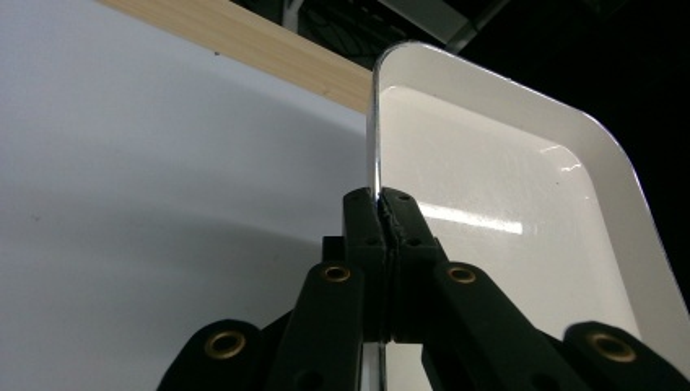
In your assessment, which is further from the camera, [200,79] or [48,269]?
[200,79]

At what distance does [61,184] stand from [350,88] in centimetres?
25.4

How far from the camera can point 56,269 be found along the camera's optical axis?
14.1cm

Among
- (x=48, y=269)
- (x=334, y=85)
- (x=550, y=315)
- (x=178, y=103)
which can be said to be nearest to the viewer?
(x=48, y=269)

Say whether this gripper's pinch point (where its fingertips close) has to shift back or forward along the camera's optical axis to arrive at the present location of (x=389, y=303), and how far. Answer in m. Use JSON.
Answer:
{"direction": "back", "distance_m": 0.034}

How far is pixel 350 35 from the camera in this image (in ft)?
5.69

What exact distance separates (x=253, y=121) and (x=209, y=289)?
0.374ft

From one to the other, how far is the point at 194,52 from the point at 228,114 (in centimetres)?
5.1

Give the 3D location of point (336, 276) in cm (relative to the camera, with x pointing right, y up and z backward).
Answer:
(-0.2, -1.6, -7.0)

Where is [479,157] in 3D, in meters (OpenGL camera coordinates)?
(0.068, 0.020, -0.180)

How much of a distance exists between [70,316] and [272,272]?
0.09 metres

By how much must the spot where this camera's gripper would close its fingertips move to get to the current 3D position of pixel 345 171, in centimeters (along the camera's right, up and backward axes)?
(-0.9, 2.5, -14.6)

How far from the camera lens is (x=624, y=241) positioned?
0.631 feet

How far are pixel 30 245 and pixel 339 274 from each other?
143mm

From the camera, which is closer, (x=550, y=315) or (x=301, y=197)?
(x=550, y=315)

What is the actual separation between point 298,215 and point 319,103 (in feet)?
0.34

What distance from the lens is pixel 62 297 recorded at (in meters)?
0.14

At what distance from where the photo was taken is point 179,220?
17.7cm

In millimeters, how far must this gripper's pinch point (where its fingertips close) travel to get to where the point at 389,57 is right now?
78

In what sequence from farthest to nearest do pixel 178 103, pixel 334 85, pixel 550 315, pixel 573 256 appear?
pixel 334 85
pixel 178 103
pixel 573 256
pixel 550 315

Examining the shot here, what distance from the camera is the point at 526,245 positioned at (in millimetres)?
171

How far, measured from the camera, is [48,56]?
180 millimetres

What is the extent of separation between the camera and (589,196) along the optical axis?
0.21 meters

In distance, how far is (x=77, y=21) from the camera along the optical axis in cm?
19.8

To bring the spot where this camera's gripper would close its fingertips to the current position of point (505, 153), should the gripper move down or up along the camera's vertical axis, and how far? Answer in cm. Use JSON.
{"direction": "up", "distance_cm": 3.0}

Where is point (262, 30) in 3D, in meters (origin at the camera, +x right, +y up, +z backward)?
(-0.074, 0.149, -0.317)
